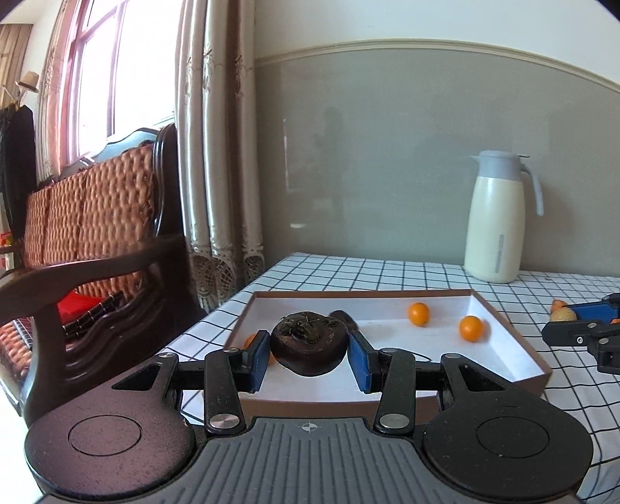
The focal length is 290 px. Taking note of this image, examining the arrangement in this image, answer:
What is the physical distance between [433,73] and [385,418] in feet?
2.480

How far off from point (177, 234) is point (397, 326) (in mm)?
634

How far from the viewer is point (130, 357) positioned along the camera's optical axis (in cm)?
60.1

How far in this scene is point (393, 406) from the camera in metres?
0.067

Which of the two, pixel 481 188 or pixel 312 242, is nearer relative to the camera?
pixel 481 188

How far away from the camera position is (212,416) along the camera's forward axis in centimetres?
6.3

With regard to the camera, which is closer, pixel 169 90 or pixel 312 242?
pixel 312 242

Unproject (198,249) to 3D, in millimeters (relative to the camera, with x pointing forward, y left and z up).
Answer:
(707, 288, 49)

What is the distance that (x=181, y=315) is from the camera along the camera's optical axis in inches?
30.72

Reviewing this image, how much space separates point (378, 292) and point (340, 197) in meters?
0.378

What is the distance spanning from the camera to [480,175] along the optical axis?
51.2cm

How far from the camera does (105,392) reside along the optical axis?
0.062 metres

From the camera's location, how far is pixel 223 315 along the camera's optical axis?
1.445ft

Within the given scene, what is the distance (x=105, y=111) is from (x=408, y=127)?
1394 mm

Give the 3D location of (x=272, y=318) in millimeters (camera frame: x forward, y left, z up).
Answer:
(419, 56, -73)

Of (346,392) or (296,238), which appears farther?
(296,238)

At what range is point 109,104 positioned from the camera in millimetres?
1005

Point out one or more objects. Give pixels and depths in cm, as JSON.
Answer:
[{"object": "dried leafy cap", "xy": [309, 342], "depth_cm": 13.4}]
